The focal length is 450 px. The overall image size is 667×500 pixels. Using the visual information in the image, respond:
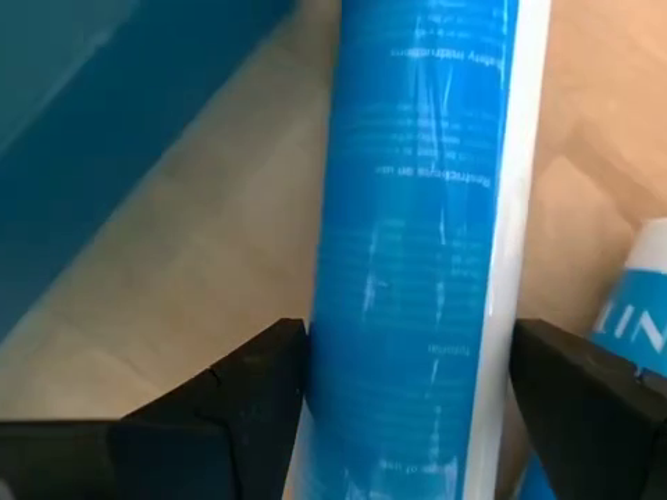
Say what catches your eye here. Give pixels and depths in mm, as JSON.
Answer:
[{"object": "blue tube", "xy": [424, 224], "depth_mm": 85}]

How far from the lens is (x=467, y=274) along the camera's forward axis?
0.086 meters

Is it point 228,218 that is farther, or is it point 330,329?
point 228,218

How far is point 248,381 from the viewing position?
0.070 metres

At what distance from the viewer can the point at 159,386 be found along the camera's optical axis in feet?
0.425

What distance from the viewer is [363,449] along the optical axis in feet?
0.291

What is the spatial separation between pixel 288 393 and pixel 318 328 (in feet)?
0.054

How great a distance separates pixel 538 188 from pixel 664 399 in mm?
72

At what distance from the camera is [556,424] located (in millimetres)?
78

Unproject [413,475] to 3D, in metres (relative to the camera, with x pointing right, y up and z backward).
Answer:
(0.016, -0.044, -0.087)

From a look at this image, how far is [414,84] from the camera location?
86 millimetres

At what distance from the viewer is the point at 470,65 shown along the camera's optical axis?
0.278 ft

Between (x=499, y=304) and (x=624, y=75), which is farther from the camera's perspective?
(x=624, y=75)

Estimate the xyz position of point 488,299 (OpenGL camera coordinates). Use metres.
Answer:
(0.031, -0.010, -0.088)

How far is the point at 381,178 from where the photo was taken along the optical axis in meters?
0.088

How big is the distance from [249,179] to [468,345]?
0.239 feet

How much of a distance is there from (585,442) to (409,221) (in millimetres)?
48

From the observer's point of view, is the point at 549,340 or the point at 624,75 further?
the point at 624,75
